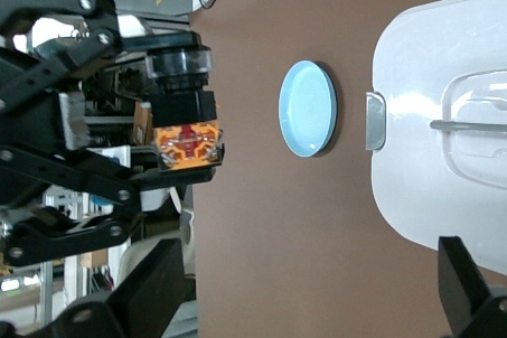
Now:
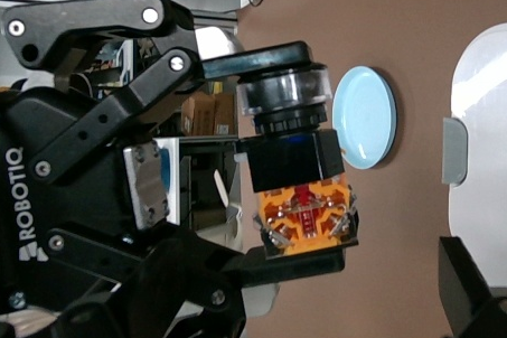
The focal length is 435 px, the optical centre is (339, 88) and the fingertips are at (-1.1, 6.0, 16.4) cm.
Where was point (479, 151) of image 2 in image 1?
[394, 118]
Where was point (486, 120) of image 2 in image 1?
[399, 90]
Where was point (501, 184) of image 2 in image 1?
[412, 144]
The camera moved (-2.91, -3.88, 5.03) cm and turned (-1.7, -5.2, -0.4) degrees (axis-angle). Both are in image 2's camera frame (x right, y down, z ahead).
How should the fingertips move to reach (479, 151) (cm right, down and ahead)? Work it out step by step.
Match in image 1: (394, 118)
Lens distortion: small
Corrected for the turn = (394, 118) rotated by (1.7, 5.2, 0.4) degrees = (434, 106)
Shift in x = 434 − 479 = -45 px
Pixels from centre = 434 − 339 = 95 px
Depth = (focal length × move right − pixels from centre × move ahead) ÷ shift = (435 × (-2.91) − 95 × 5.03) ÷ (-45) = (-1265.85 − 477.85) ÷ (-45) = -1743.7 ÷ (-45) = 38.7 cm
Right of the camera = (x − centre x) × depth ÷ focal length = (479 − 339) × 38.7 ÷ 435 = 12.5 cm
Down from the camera = (y − centre y) × depth ÷ focal length = (151 − 88) × 38.7 ÷ 435 = 5.6 cm
From the fingertips = (right, down, depth) − fingertips = (12.5, 5.6, 38.7) − (-1.1, 6.0, 16.4) = (13.6, -0.4, 22.3) cm
Between the fingers? no
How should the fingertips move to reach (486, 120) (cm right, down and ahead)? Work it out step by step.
Match in image 1: (399, 90)
Lens distortion: small
Corrected for the turn = (399, 90) rotated by (1.7, 5.2, 0.4) degrees = (440, 78)
Shift in x = 440 − 486 = -46 px
Pixels from centre = 440 − 339 = 101 px
Depth = (focal length × move right − pixels from centre × move ahead) ÷ shift = (435 × (-2.91) − 101 × 5.03) ÷ (-46) = (-1265.85 − 508.03) ÷ (-46) = -1773.88 ÷ (-46) = 38.6 cm
Right of the camera = (x − centre x) × depth ÷ focal length = (486 − 339) × 38.6 ÷ 435 = 13.0 cm
Down from the camera = (y − centre y) × depth ÷ focal length = (120 − 88) × 38.6 ÷ 435 = 2.8 cm
From the fingertips = (right, down, depth) − fingertips = (13.0, 2.8, 38.6) − (-1.1, 6.0, 16.4) = (14.1, -3.2, 22.2) cm
Between the fingers? no
